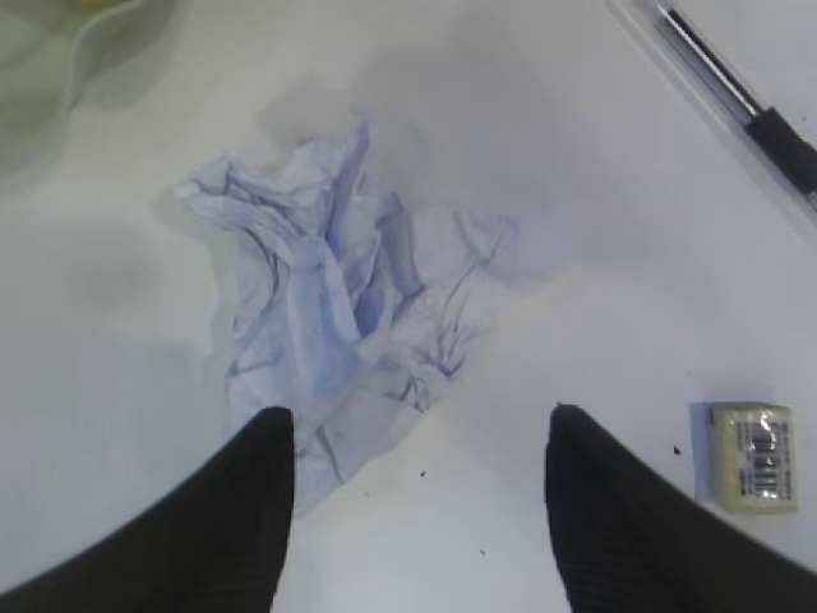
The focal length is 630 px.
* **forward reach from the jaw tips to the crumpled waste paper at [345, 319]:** 4 cm
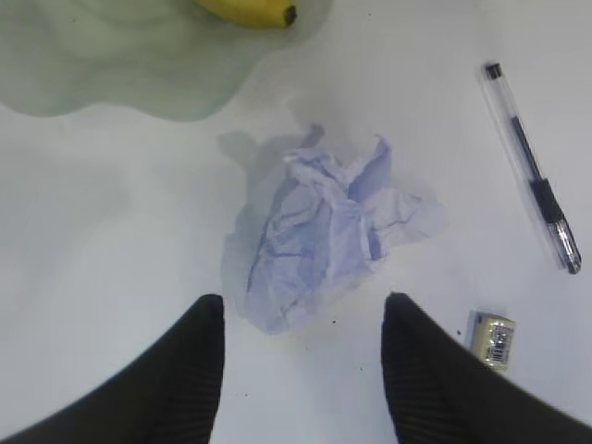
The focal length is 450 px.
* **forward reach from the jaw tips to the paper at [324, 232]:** 11 cm
